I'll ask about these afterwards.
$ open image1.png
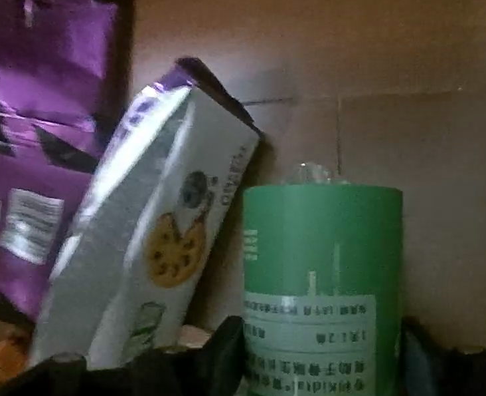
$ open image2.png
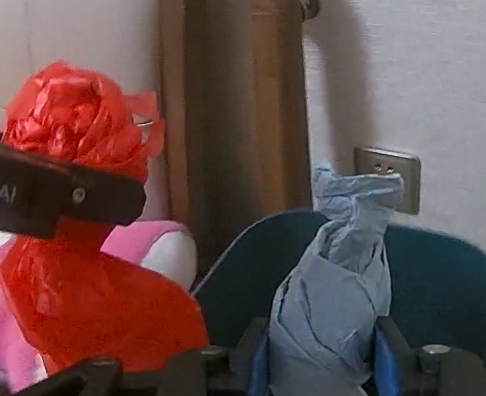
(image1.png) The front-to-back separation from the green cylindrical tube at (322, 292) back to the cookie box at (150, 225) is 10.7cm.
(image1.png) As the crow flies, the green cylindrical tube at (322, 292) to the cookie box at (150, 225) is 12.3cm.
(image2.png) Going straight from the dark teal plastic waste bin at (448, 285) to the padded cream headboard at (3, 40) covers 70.4cm.
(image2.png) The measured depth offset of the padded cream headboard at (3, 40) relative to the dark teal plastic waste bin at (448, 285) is 30.5cm.
